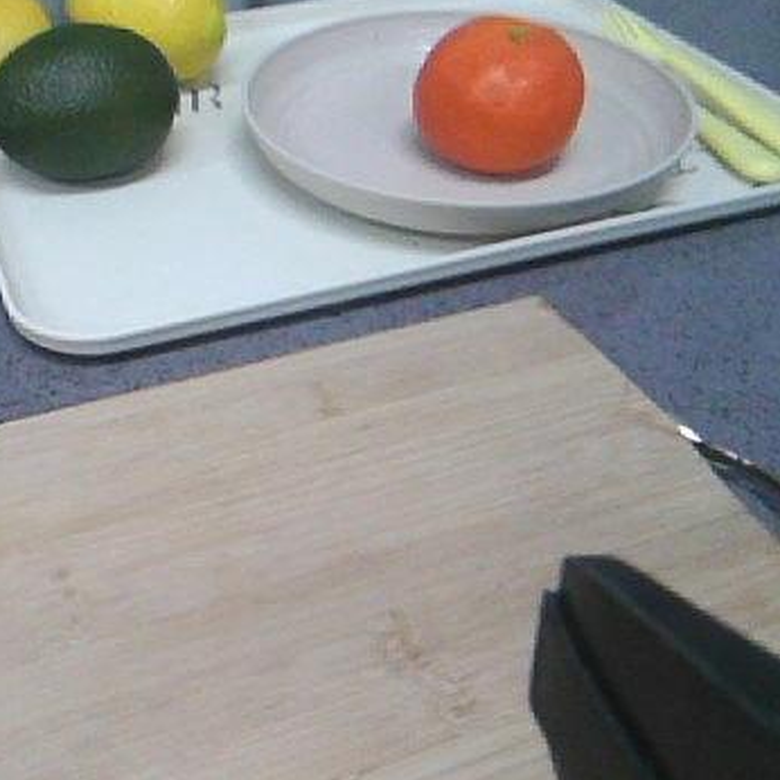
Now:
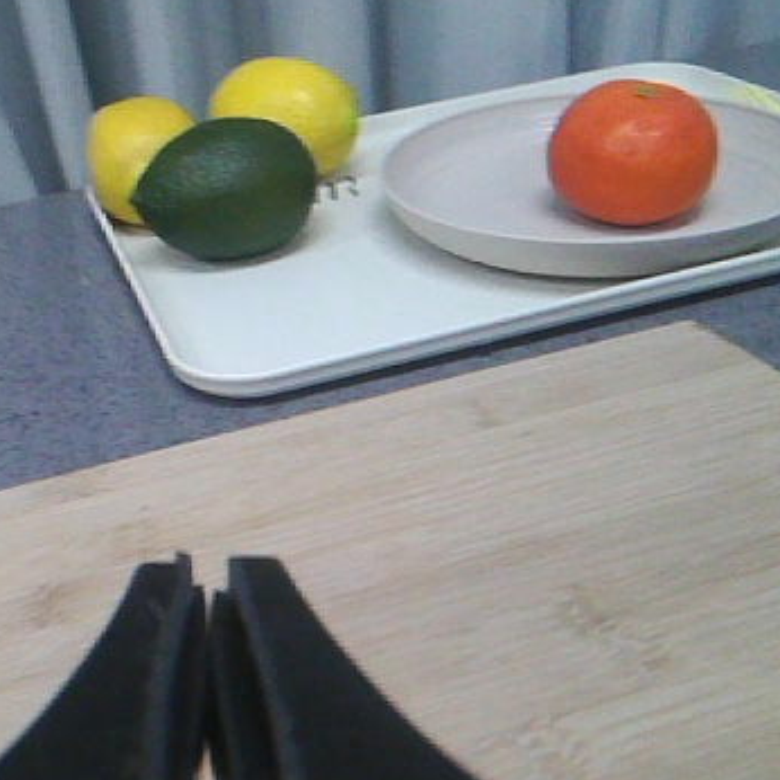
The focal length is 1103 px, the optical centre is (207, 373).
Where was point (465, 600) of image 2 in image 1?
[288, 627]
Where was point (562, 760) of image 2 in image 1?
out of view
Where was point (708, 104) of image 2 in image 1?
[579, 41]
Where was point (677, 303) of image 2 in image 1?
[528, 266]
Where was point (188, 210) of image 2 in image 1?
[35, 128]
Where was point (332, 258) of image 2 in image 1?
[187, 187]
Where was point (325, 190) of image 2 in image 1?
[187, 99]
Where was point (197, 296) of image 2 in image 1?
[40, 226]
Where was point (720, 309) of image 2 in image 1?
[568, 277]
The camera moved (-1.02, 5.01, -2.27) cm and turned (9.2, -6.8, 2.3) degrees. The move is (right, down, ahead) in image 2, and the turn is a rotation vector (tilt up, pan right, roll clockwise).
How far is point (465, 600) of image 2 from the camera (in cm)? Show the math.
Same point in image 1: (288, 627)
Lens distortion: small
Without the rotation = (288, 627) rotated by (-9.2, 6.8, -2.3) degrees = (444, 822)
Shift in y = 822 - 600 = 222 px
Pixels from centre = 822 - 373 = 449 px
Depth = (focal length * move down - pixels from centre * move ahead) / shift = (1103 * 5.01 - 449 * (-2.27)) / 222 = (5526.03 - (-1019.23)) / 222 = 6545.26 / 222 = 29.5 cm
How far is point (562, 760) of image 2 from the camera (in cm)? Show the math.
Same point in image 1: out of view, so can't triangulate
Estimated depth ≈ 24.7 cm
